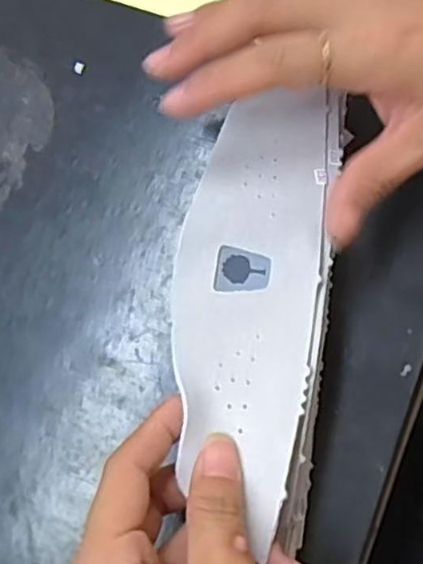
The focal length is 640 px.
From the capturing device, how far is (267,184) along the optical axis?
0.267 metres

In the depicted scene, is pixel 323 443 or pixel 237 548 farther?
pixel 323 443

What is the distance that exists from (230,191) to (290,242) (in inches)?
1.31

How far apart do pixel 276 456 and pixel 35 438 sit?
4.76 inches

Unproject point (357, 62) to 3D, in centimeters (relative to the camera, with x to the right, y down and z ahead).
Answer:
(5.2, -7.9, 22.1)

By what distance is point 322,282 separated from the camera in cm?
25.4

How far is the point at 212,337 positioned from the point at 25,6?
8.75 inches

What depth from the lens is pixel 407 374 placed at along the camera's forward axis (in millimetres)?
290

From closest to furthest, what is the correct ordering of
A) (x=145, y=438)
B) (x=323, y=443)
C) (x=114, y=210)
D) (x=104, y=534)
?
(x=104, y=534) < (x=145, y=438) < (x=323, y=443) < (x=114, y=210)

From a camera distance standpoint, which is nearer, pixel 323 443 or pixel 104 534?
pixel 104 534

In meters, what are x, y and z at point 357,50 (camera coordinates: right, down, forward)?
(0.052, -0.083, 0.220)

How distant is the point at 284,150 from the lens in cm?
27.3

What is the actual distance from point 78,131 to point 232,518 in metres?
0.207

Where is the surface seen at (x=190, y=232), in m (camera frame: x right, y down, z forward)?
(-0.008, -0.021, 0.259)

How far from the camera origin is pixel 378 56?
21.9 cm

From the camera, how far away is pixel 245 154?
272 millimetres

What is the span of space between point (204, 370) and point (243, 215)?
64mm

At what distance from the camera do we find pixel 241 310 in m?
0.257

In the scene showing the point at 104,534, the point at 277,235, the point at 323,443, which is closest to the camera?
the point at 104,534

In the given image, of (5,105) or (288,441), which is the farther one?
(5,105)

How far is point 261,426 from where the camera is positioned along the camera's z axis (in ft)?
0.824

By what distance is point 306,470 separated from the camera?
286 mm
